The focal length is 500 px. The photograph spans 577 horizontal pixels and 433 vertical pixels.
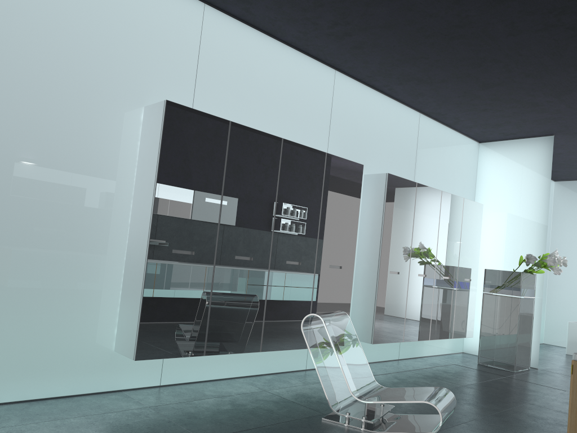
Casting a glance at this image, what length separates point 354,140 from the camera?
6644mm

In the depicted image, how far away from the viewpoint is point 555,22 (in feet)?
15.4

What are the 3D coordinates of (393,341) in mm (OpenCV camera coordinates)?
(1404, 1530, 6676)

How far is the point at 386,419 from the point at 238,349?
1.51 metres

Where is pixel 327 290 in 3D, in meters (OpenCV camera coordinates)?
(0.44, 0.73, 5.74)

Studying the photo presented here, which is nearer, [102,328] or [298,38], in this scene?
[102,328]

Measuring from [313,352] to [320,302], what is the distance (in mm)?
1331

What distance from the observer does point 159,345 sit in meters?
4.28

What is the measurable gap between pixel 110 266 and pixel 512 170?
6.97 m

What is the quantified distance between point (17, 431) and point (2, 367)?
68 centimetres

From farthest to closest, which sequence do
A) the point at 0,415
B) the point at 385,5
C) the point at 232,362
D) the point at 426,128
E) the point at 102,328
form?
the point at 426,128 > the point at 232,362 > the point at 385,5 > the point at 102,328 > the point at 0,415

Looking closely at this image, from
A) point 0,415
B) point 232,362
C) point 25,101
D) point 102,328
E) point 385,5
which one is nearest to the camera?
point 0,415

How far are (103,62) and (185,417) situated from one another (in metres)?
3.04

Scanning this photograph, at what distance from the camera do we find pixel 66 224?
411cm

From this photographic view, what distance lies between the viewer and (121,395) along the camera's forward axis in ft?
14.2

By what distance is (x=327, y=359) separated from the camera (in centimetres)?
455

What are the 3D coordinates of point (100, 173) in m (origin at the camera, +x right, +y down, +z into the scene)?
(-1.62, -0.47, 4.30)

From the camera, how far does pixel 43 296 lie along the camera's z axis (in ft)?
13.1

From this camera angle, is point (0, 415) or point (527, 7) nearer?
point (0, 415)

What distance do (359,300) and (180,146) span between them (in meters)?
3.36

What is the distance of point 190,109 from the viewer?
14.6 ft

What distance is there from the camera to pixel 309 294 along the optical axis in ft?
18.2
